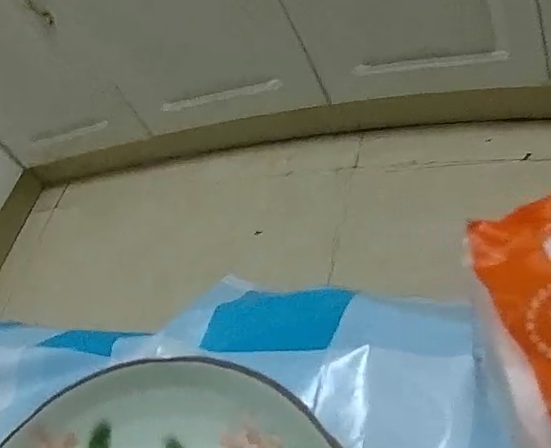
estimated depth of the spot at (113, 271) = 42.5 inches
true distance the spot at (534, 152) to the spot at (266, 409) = 33.0 inches
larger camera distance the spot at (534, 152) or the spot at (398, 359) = the spot at (534, 152)
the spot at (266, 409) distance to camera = 6.7 inches
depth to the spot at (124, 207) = 47.0 inches
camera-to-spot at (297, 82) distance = 38.2 inches
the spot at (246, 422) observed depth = 6.8 inches
